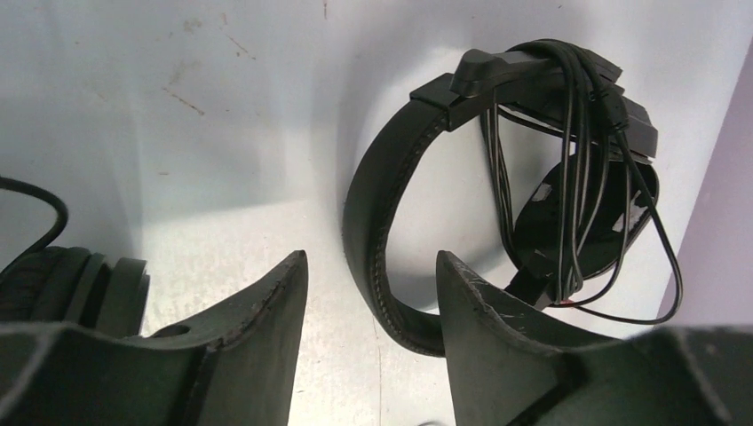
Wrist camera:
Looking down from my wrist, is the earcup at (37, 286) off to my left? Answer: Yep.
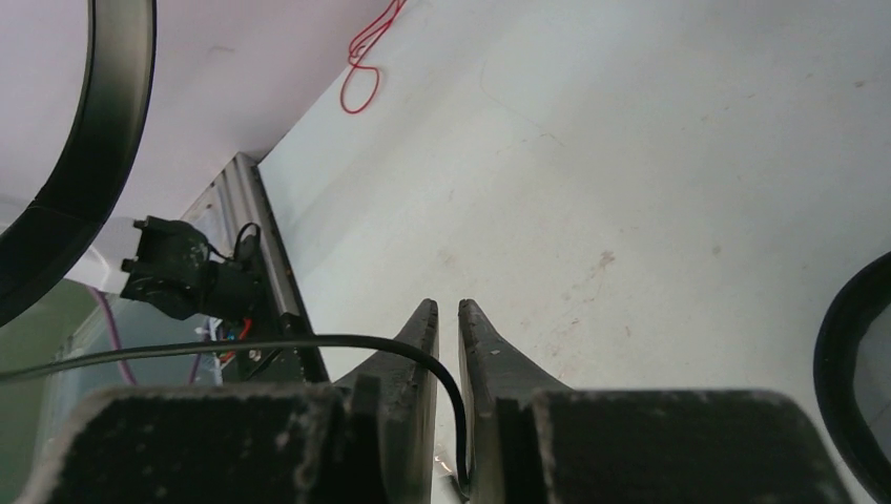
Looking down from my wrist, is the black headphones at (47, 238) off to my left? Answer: Yep.
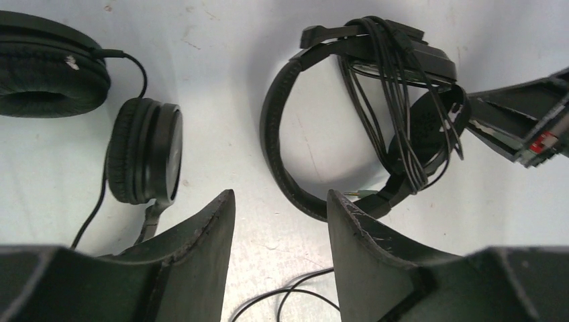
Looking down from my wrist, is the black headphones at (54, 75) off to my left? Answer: Yep.
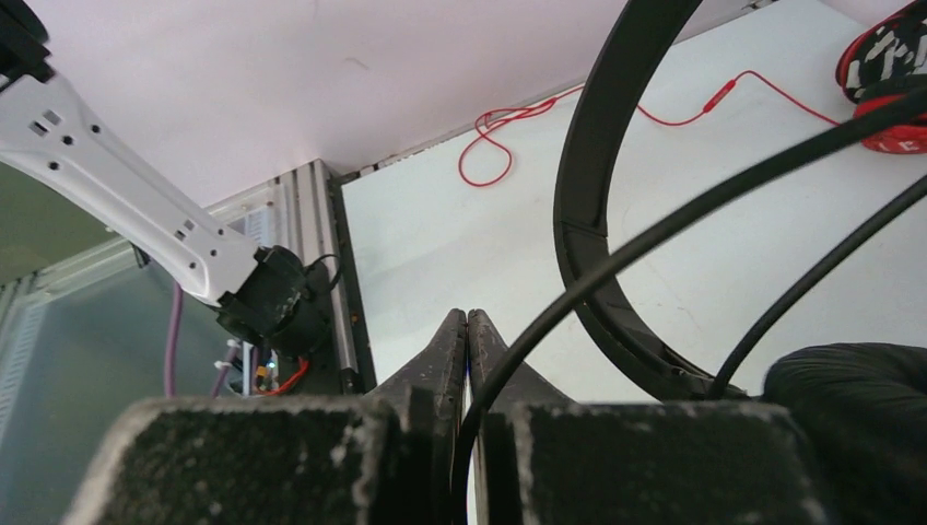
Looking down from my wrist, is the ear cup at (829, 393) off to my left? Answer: Nope.
